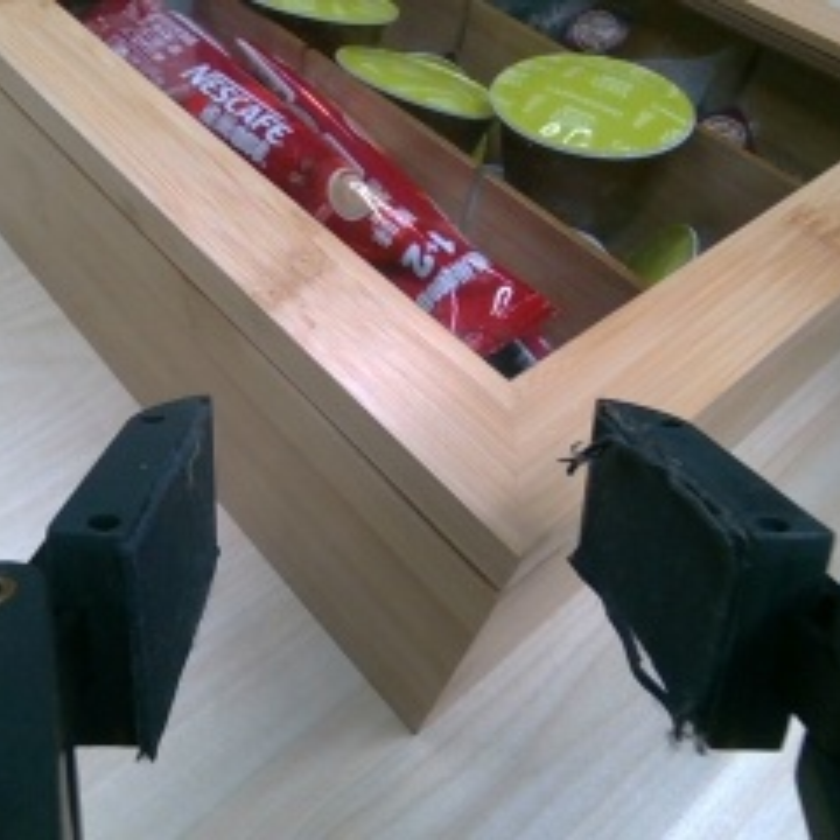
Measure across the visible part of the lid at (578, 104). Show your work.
Actual size ≈ 5.4 cm
Edge pixels: (491, 95), (696, 118)
Size in the image = √((696 − 491)² + (118 − 95)²) = 206 px
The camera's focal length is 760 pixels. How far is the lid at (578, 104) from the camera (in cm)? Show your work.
Distance = focal length × actual size ÷ size in the image = 760 × 5.4 ÷ 206 = 19.9 cm
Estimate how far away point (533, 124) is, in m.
0.194
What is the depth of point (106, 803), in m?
0.161
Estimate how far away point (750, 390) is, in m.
0.155
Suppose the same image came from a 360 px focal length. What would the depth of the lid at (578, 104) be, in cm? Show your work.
Distance = focal length × actual size ÷ size in the image = 360 × 5.4 ÷ 206 = 9.4 cm
